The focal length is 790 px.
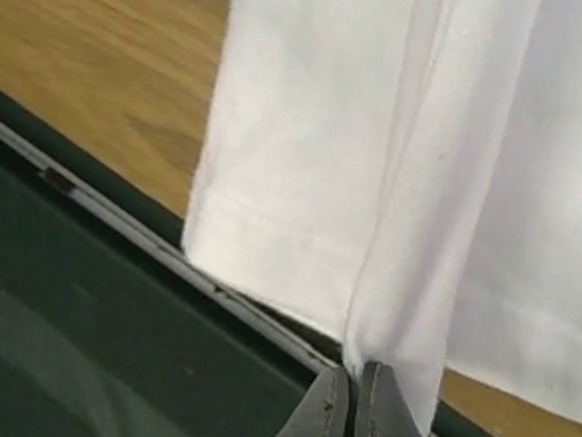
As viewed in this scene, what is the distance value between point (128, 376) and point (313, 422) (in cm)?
15.2

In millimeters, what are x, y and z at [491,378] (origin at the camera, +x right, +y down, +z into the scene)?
(49, 39, 185)

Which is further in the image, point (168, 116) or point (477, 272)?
point (168, 116)

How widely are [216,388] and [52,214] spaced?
0.074m

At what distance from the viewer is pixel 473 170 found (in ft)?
0.513

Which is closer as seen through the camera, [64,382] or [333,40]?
[333,40]

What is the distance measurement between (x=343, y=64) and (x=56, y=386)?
153mm

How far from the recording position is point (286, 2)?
7.54 inches

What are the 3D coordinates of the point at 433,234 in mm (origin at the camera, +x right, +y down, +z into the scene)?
(28, 3, 156)

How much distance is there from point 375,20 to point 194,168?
6.8cm

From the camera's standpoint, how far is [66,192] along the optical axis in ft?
0.825

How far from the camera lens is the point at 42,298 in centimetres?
26.4

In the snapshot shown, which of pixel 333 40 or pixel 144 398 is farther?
pixel 144 398

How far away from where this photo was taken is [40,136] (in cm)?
25.1

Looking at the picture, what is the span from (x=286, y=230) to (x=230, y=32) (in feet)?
0.164

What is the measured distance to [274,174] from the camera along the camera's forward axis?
0.199 meters

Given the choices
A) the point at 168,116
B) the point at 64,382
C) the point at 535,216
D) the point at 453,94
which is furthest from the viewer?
the point at 64,382

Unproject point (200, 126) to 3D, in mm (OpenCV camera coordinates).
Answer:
(-24, -24, 217)

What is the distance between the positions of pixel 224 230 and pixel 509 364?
3.12 inches

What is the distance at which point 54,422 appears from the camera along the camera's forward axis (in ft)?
0.900

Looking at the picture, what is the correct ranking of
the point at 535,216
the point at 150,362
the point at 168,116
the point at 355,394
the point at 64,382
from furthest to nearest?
the point at 64,382
the point at 150,362
the point at 168,116
the point at 535,216
the point at 355,394

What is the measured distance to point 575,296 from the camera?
172mm

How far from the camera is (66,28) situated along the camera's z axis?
0.232 meters
